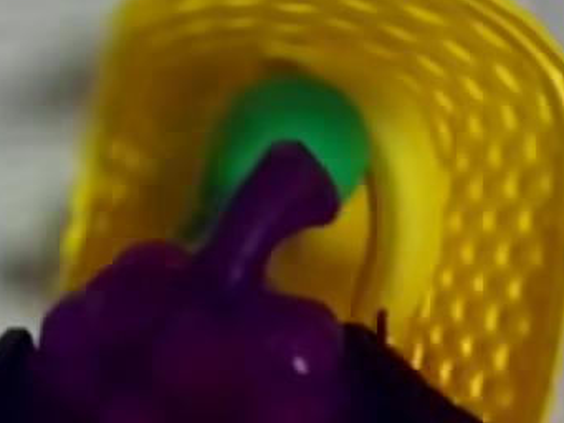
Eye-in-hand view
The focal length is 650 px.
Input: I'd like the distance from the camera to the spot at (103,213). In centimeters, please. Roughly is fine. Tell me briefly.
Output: Roughly 21 cm from the viewpoint.
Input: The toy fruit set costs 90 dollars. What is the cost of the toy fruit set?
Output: 90 dollars
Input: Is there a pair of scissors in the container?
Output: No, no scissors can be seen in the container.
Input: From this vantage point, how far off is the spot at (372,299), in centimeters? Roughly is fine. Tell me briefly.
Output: Maybe 28 cm.
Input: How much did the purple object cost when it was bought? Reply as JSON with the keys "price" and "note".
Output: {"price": null, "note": "The photo doesn't show what the purple object cost, so I can't tell."}
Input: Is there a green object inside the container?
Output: Yes, there is a rounded green object inside it.
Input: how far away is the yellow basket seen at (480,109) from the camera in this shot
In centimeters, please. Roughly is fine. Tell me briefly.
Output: 27 cm.
